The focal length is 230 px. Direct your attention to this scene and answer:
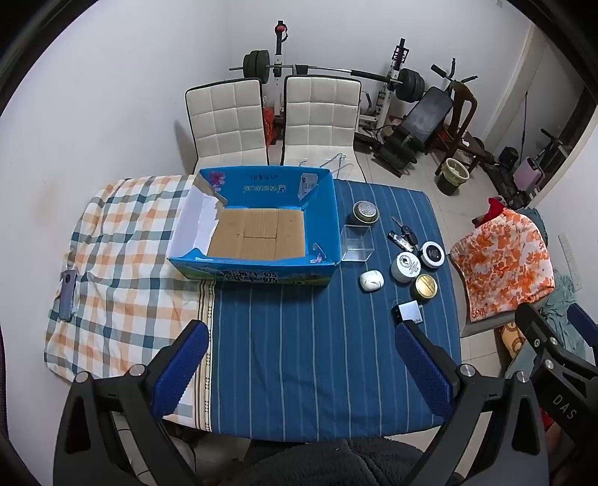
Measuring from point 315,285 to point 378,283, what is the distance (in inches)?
5.70

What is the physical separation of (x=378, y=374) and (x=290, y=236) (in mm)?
381

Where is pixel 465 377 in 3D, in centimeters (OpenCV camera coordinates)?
(6.5, 4.9, 6.3)

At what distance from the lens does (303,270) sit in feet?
1.417

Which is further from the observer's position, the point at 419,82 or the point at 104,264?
the point at 419,82

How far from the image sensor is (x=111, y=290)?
45.3 cm

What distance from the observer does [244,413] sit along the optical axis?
370 millimetres

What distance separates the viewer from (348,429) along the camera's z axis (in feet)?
1.187

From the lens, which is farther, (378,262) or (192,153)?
(192,153)

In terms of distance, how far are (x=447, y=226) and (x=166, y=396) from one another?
6.357 feet

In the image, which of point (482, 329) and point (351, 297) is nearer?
point (351, 297)

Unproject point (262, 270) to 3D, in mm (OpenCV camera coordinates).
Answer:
(-71, 30, 427)

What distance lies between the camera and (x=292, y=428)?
361 mm

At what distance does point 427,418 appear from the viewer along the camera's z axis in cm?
36.5

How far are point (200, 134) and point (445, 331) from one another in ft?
4.510

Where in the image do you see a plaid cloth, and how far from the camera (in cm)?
(123, 239), 53.0 cm

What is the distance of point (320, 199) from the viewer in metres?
0.537

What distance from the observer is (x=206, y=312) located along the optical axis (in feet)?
1.535
